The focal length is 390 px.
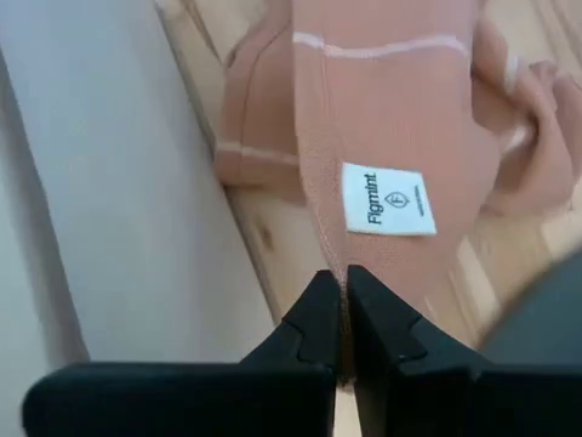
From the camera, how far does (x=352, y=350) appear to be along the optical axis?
0.287ft

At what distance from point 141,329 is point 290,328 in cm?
24.3

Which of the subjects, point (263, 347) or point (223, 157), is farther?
point (223, 157)

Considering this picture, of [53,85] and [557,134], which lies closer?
[557,134]

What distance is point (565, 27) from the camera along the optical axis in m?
0.272

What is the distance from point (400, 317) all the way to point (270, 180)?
7.88 inches

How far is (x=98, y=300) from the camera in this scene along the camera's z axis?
0.287 meters

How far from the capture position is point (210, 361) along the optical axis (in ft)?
0.907

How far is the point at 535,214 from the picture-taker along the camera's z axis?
0.836ft

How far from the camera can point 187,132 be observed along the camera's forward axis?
29.4 centimetres

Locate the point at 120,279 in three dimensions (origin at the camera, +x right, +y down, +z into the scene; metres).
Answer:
(-0.123, 0.044, 0.287)

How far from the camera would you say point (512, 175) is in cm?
23.3

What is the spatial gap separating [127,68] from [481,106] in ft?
0.837

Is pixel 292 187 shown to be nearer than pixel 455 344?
No

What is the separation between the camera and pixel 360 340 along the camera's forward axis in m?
0.080

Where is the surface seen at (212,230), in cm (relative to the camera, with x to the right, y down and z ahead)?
(-5.6, 0.8, 28.4)

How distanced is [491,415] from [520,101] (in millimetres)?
225
